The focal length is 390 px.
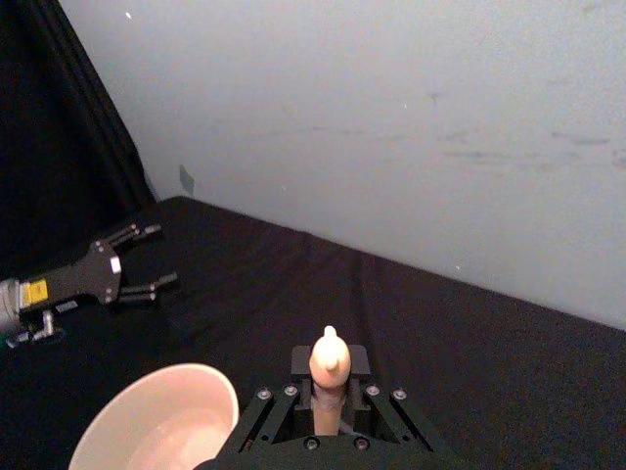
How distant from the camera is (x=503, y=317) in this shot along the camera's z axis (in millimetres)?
398

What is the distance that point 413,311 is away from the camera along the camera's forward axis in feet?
1.43

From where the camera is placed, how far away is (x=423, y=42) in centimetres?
35.2

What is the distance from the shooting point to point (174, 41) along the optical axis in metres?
0.61

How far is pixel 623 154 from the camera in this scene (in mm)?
293

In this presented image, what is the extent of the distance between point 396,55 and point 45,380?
554 millimetres

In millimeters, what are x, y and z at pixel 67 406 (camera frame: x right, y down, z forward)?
(-275, 193, 430)

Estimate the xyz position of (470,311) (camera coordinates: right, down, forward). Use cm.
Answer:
(17.3, 8.3, 41.6)

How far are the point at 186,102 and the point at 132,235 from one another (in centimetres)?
34.6

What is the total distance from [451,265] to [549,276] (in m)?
0.11

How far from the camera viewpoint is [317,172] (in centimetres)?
54.9

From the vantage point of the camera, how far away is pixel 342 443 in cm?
9.9

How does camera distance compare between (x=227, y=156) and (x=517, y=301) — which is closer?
(x=517, y=301)

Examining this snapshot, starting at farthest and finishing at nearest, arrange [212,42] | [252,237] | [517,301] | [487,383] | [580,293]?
[252,237] > [212,42] > [517,301] > [580,293] > [487,383]

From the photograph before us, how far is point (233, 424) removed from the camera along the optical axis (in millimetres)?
287

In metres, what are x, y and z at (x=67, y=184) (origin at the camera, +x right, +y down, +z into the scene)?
(-0.587, -0.122, 0.920)

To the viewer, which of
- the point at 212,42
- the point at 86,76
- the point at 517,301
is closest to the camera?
the point at 517,301

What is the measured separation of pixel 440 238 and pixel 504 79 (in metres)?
0.19

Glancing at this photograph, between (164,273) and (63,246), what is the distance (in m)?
0.48

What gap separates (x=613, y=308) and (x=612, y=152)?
0.16 meters

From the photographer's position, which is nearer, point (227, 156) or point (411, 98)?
point (411, 98)

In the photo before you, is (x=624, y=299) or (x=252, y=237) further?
(x=252, y=237)

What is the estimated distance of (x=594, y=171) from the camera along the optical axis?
1.025ft
